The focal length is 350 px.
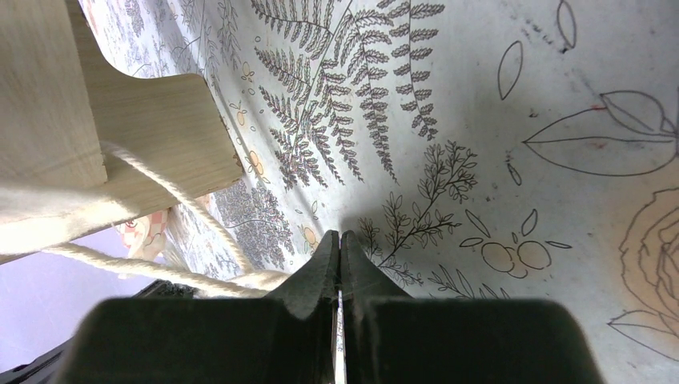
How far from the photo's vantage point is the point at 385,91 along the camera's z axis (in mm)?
107

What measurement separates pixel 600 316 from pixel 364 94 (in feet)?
0.29

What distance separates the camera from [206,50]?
0.20 m

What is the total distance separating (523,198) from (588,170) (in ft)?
0.05

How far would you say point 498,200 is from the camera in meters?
0.09

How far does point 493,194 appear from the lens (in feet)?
0.30

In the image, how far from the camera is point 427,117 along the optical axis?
0.324ft

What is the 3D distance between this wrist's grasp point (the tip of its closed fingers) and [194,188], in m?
0.10

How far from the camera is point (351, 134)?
12.7 cm

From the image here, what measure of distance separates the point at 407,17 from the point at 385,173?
0.161 ft

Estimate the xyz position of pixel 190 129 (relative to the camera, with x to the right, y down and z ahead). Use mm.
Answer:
(-92, -40, 208)

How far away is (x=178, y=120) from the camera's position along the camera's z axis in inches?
8.07

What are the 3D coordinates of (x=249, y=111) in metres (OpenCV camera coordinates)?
(-0.051, -0.046, 0.187)

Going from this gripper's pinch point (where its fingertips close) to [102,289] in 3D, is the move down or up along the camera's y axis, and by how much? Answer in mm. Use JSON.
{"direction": "down", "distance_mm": 156}

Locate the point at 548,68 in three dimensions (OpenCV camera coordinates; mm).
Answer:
(42, -26, 71)

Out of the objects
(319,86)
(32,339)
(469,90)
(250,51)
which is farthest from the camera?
(32,339)

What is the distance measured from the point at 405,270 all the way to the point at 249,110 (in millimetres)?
119

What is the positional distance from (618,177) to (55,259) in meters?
0.80

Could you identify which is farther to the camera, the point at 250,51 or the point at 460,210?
the point at 250,51

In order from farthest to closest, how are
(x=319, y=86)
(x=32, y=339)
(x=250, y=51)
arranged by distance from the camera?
(x=32, y=339) → (x=250, y=51) → (x=319, y=86)

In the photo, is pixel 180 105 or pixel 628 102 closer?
pixel 628 102

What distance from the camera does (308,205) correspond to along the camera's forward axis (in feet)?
0.56

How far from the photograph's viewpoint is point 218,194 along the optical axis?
288 mm

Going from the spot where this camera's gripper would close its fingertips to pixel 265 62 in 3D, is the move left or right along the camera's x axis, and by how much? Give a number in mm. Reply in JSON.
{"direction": "left", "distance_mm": 34}

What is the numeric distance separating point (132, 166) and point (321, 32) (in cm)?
13.1

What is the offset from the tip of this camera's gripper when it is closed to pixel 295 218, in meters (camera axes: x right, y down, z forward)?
(-0.025, -0.006, 0.040)

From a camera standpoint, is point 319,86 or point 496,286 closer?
point 496,286
